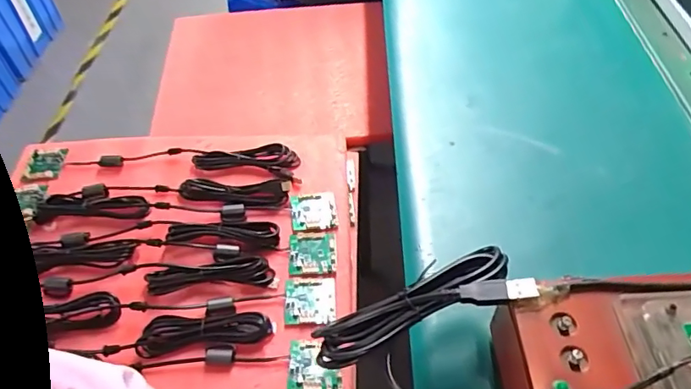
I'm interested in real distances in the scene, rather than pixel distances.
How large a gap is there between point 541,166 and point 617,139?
0.09 m

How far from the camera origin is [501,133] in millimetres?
544

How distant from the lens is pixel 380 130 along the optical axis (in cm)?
90.3

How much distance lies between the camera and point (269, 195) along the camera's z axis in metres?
0.69

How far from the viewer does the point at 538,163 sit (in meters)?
0.51

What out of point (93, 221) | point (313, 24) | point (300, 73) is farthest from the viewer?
point (313, 24)

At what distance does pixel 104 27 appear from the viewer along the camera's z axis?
219.5cm

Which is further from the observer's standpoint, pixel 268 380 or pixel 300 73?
pixel 300 73

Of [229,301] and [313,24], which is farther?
[313,24]

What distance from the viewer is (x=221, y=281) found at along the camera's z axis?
24.23 inches

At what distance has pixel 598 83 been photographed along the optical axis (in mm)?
582

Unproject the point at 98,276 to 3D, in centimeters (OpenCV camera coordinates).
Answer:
(-31.1, 10.3, 63.8)

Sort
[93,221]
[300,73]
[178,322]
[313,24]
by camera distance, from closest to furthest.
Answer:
[178,322] → [93,221] → [300,73] → [313,24]

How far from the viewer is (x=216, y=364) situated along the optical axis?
557mm

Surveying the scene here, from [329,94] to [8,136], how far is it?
1.40 meters

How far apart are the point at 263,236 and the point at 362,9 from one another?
0.73 m

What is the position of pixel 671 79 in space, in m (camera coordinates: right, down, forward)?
(0.382, -0.135, 0.593)

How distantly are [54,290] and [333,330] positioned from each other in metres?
0.45

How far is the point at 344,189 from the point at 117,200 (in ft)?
1.02

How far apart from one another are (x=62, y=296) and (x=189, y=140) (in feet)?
0.92

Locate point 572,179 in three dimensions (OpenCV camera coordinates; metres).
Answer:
(0.220, -0.014, 0.491)

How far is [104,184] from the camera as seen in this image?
0.71 meters

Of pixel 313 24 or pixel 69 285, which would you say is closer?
pixel 69 285
